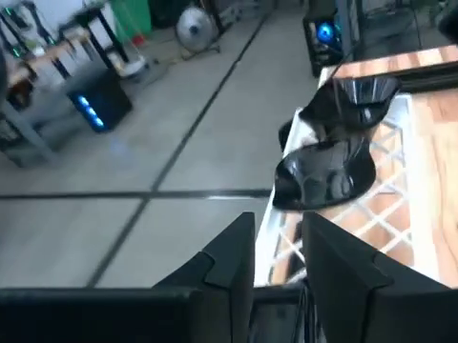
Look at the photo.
Would you say the white rack located at <276, 247> is less than 10 cm from the gripper's fingertips?
=> no
